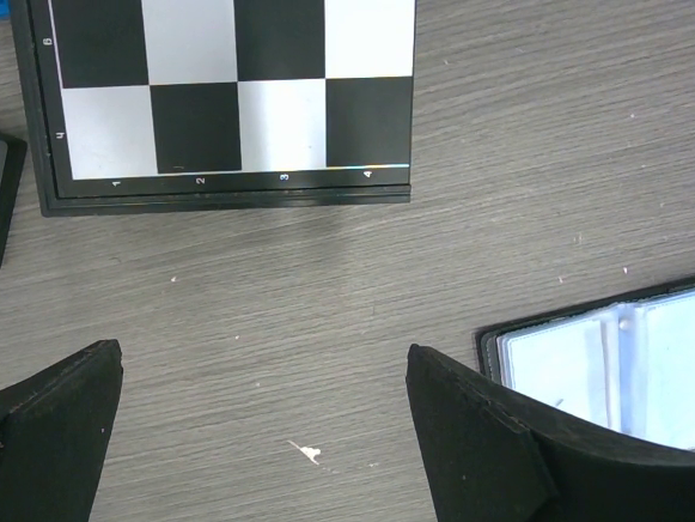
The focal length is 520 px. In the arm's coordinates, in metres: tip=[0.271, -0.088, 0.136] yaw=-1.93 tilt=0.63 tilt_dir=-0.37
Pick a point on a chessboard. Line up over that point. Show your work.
Chessboard: pixel (209, 104)
Going straight down, the gripper lands at: (261, 267)
Gap right in the picture ≈ -0.021 m
Gap up in the picture ≈ 0.075 m
Picture right, in the arm's axes = (cos(yaw), sin(yaw)) = (cos(-1.93), sin(-1.93)) = (-0.352, -0.936)
Picture up, in the arm's axes = (-sin(yaw), cos(yaw)) = (0.936, -0.352)
Move = gap right × picture right + gap up × picture up = -0.021 × (-0.352, -0.936) + 0.075 × (0.936, -0.352) = (0.078, -0.007) m
Goal = tip + move = (0.271, -0.088) + (0.078, -0.007) = (0.349, -0.095) m
Length of the move = √(0.078² + (-0.007)²) = 0.078 m
Lined up already (within 0.02 m)? 0.078 ≥ 0.02, so no
